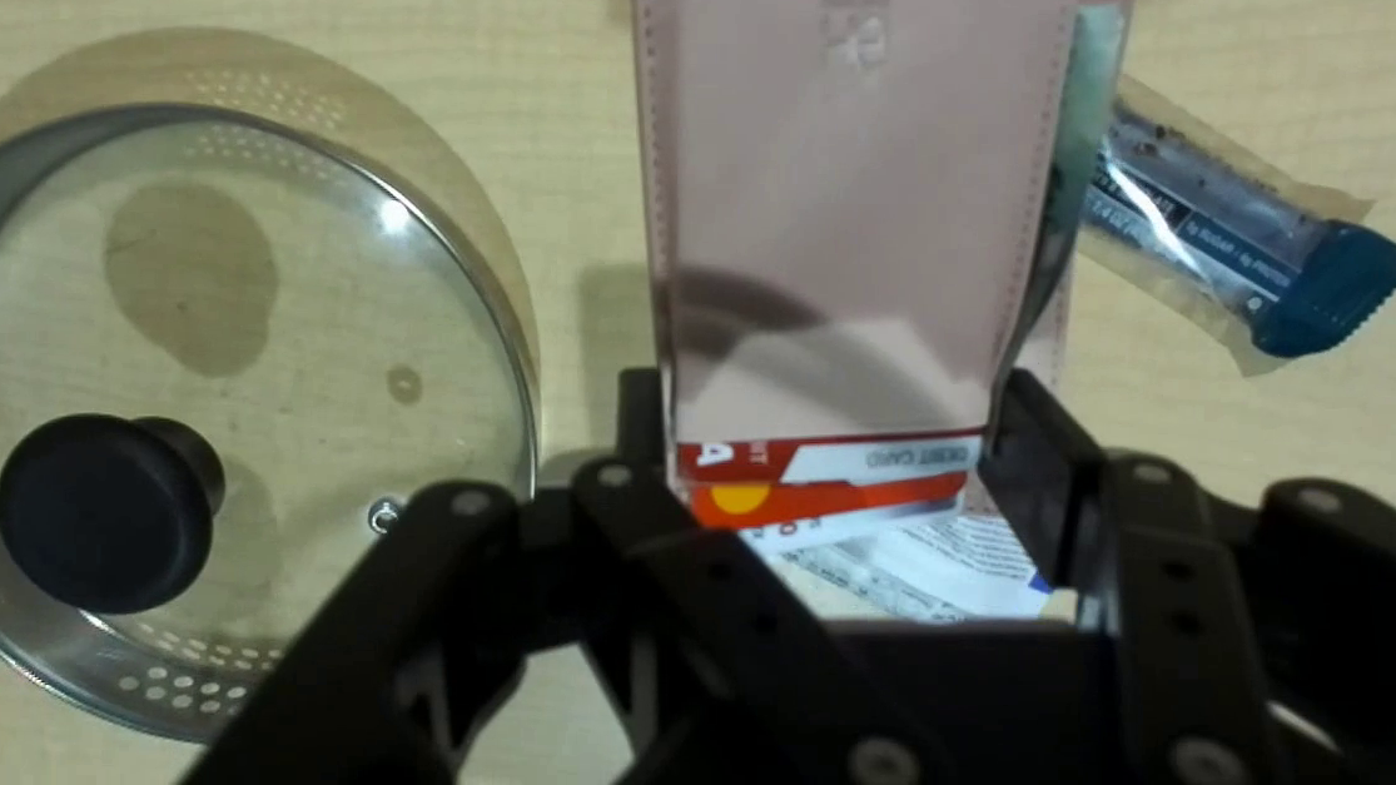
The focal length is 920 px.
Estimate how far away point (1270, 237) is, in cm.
26.4
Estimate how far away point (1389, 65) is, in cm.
26.8
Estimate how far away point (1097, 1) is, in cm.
13.6
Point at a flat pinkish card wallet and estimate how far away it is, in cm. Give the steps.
Position in the image: (859, 172)
Edge pixels: (648, 236), (1078, 222)
Apparent span = sqrt((1078 - 648)^2 + (236 - 222)^2) = 430 px
Physical span ≈ 7.0 cm
Depth = focal length * physical span / apparent span = 920 * 7.0 / 430 = 15.0 cm
